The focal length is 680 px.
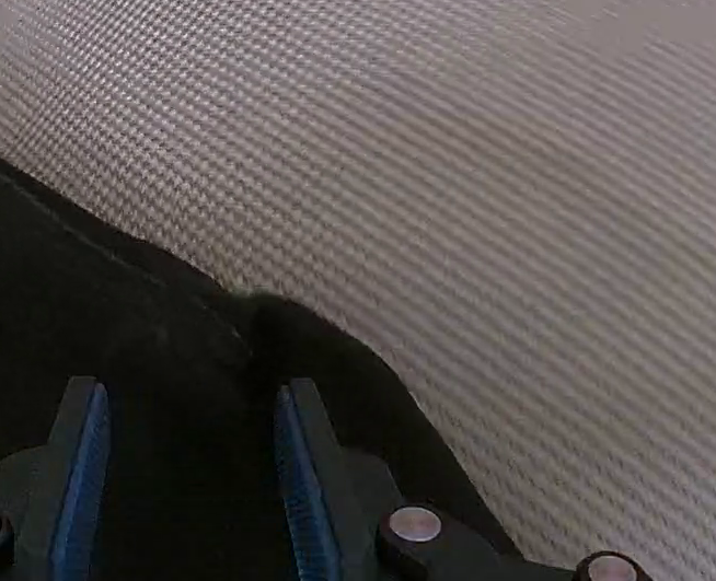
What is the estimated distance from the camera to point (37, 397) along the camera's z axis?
0.133m

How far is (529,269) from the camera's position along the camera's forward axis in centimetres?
14.2

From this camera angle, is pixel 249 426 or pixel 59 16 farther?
pixel 59 16

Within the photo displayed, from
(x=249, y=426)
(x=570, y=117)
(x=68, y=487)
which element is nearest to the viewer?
(x=68, y=487)

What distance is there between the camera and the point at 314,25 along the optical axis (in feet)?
0.550

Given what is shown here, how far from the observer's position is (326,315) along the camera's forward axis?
147 mm

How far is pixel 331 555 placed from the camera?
0.266 ft

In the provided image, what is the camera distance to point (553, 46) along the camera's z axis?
15.4 centimetres

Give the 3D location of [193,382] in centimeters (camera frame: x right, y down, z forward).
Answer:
(-3.2, 1.9, 13.1)

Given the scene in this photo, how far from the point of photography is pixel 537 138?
0.149m

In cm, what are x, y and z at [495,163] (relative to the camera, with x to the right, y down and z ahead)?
(3.2, -2.8, 15.0)

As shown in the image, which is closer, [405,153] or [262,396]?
[262,396]

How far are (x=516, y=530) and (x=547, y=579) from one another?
4.9 cm

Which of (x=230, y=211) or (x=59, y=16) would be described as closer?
(x=230, y=211)

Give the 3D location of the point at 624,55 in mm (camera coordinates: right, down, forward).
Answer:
(68, -54, 150)

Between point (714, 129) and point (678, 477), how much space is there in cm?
7.7

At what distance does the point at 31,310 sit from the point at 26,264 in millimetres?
12

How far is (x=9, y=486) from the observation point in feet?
0.268

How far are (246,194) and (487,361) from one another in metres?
0.069

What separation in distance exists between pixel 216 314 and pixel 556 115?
3.52 inches

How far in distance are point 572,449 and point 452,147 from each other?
0.234 feet

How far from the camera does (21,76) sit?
7.26 inches

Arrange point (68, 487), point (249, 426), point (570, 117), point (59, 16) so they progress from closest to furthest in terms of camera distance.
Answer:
point (68, 487)
point (249, 426)
point (570, 117)
point (59, 16)
